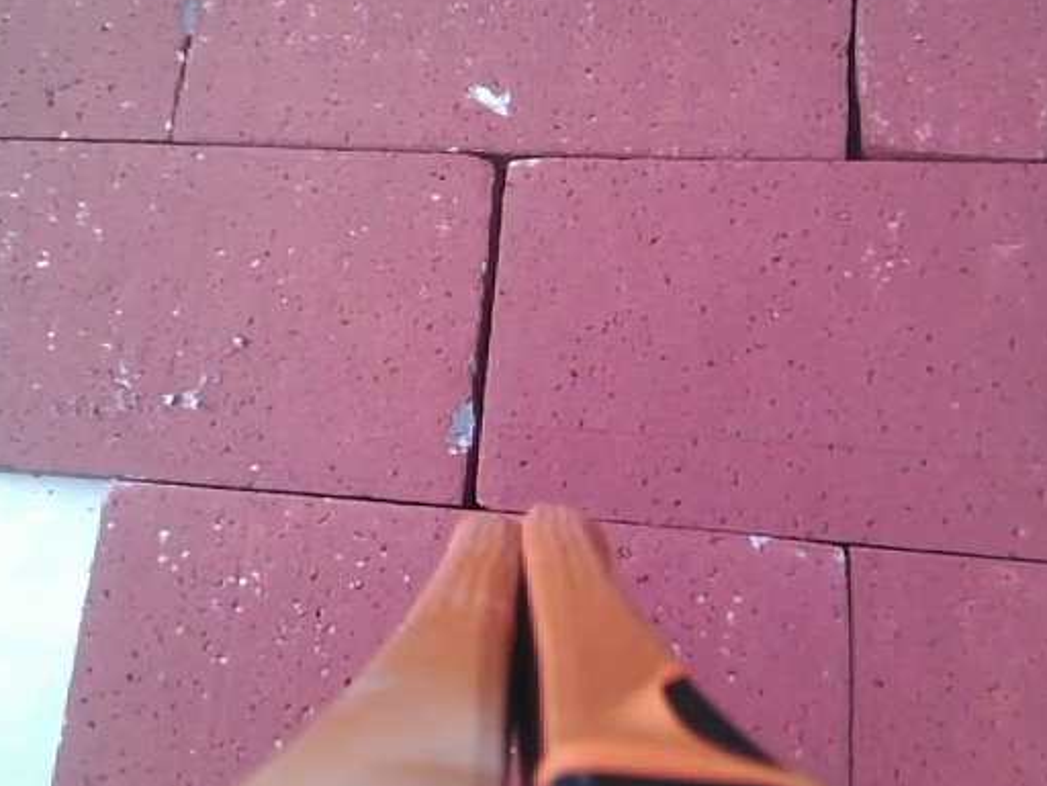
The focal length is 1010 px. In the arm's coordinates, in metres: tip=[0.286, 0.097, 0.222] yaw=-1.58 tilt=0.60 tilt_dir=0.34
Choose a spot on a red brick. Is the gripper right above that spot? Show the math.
Red brick: pixel (659, 11)
Going straight down, the gripper lands at: (658, 550)
Gap right in the image: about 0.001 m
Gap up in the image: about 0.181 m
Image right, in the arm's axes = (cos(yaw), sin(yaw)) = (cos(-1.58), sin(-1.58)) = (-0.009, -1.000)
Image up, in the arm's axes = (-sin(yaw), cos(yaw)) = (1.000, -0.009)
Move = gap right * image right + gap up * image up = 0.001 * (-0.009, -1.000) + 0.181 * (1.000, -0.009) = (0.181, -0.003) m
New position = tip + move = (0.286, 0.097) + (0.181, -0.003) = (0.467, 0.094) m
Distance to move = sqrt(0.181^2 + (-0.003)^2) = 0.181 m
Lined up (within 0.02 m)? 0.181 >= 0.02, so no
